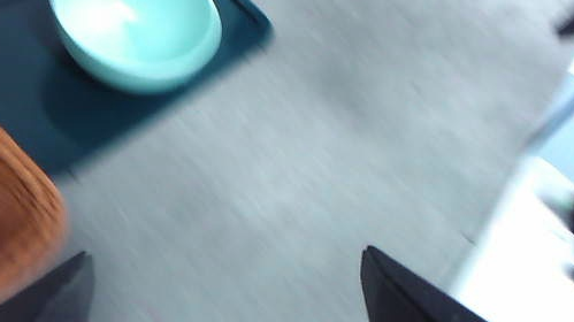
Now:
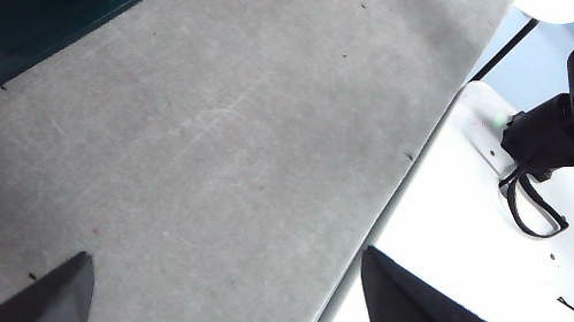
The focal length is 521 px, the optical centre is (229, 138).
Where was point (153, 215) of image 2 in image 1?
[212, 301]
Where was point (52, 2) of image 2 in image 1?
[121, 96]
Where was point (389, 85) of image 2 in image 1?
[445, 166]
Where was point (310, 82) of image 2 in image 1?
[364, 165]
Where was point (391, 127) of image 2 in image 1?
[450, 209]
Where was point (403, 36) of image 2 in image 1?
[457, 116]
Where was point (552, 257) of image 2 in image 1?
out of view
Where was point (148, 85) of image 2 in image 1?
[208, 171]
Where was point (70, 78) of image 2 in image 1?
[136, 167]
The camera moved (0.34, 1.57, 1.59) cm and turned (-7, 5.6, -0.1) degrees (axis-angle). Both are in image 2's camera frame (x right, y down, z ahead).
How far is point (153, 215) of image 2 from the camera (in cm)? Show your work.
In image 1: (212, 301)
Lens distortion: small
With the camera's turn undone = (212, 301) rotated by (7, -5.6, 0.1) degrees = (162, 234)
Disparity in y = 234 − 215 = 19 px
Pixels from centre = 234 − 138 = 96 px
Depth = (focal length × move down − pixels from centre × move ahead) / disparity = (521 × 1.57 − 96 × 1.59) / 19 = (817.97 − 152.64) / 19 = 665.33 / 19 = 35.0 cm
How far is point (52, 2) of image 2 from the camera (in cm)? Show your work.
In image 1: (121, 96)
Lens distortion: small
With the camera's turn undone = (121, 96) rotated by (7, -5.6, 0.1) degrees = (64, 29)
Disparity in y = 29 − 2 = 27 px
Pixels from centre = 29 − 138 = -109 px
Depth = (focal length × move down − pixels from centre × move ahead) / disparity = (521 × 1.57 − (-109) × 1.59) / 27 = (817.97 − (-173.31)) / 27 = 991.28 / 27 = 36.7 cm
